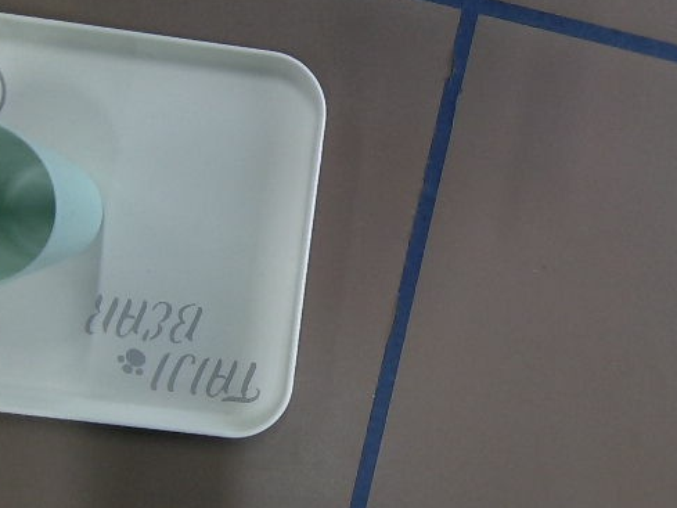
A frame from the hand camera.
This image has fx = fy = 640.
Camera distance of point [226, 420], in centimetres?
About 38.0 centimetres from the camera.
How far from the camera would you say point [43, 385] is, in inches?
It's about 15.1 inches away.
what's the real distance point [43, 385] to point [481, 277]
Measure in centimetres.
They're about 26.5 centimetres apart.
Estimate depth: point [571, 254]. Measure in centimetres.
Close to 38.0 centimetres.
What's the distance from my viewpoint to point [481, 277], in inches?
That's 15.0 inches.
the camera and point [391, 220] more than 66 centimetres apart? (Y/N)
N.
